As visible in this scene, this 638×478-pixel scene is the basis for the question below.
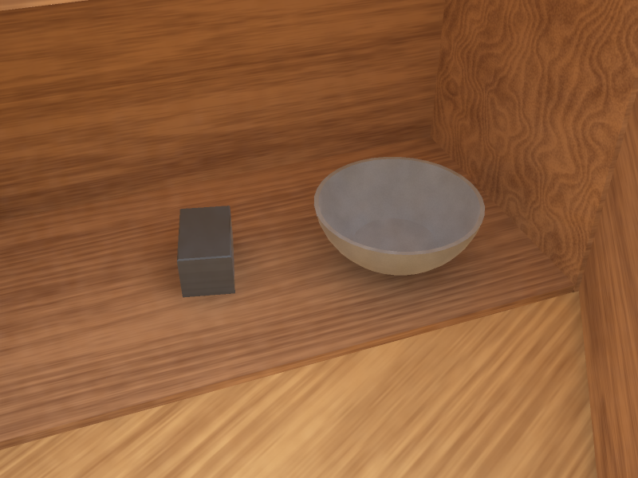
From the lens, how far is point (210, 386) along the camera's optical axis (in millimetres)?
410

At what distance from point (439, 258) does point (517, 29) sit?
162 mm

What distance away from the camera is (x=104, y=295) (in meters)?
0.468

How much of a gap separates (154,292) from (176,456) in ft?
0.408

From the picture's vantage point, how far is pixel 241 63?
1.727ft

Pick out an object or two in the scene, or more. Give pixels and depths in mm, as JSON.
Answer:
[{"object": "block", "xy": [206, 252], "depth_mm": 452}]

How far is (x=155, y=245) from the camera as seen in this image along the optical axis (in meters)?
0.508

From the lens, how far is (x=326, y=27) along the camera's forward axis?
533mm

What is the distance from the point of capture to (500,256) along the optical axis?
49.9 centimetres

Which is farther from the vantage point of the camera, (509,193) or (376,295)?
(509,193)

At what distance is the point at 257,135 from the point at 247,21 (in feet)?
0.302

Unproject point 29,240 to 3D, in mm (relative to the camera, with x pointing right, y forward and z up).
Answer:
(-205, 513, -1)

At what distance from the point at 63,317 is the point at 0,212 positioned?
0.126 metres

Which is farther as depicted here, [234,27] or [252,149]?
[252,149]

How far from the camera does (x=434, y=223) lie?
0.515 meters

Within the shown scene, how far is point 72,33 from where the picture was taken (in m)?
0.472

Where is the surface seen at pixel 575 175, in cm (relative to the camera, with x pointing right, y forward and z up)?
(15.9, 45.0, 3.9)
